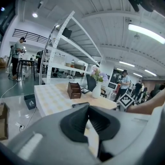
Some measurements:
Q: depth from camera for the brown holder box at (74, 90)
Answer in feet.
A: 1.6 ft
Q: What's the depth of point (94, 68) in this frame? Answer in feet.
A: 1.7 ft
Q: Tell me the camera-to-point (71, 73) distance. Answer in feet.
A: 13.1 ft
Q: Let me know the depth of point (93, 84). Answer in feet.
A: 4.3 ft
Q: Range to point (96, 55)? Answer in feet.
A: 6.5 ft
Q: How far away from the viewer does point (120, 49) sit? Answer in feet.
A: 6.0 ft
